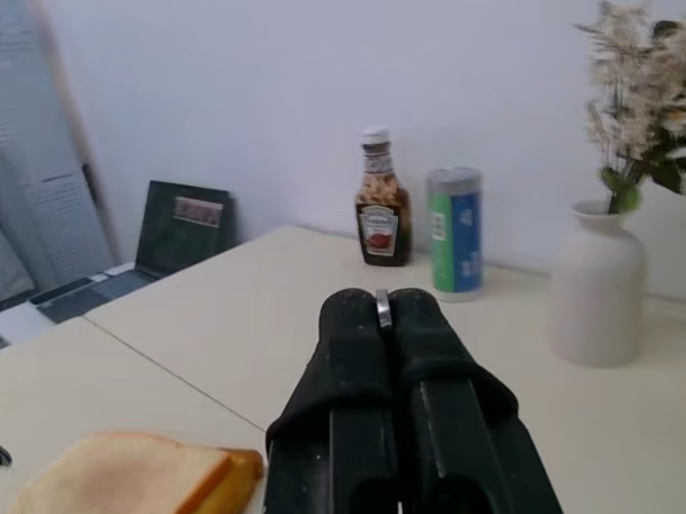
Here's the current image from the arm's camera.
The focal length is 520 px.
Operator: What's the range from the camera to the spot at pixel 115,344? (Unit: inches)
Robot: around 24.2 inches
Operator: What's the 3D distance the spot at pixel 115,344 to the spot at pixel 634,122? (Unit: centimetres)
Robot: around 58.0 centimetres
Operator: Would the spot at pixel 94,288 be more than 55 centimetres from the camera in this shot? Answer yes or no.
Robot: yes
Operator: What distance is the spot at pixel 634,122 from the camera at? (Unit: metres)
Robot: around 0.391 metres
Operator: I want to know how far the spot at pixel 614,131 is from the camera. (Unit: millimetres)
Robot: around 417 millimetres
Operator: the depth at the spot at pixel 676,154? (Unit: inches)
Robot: around 16.0 inches
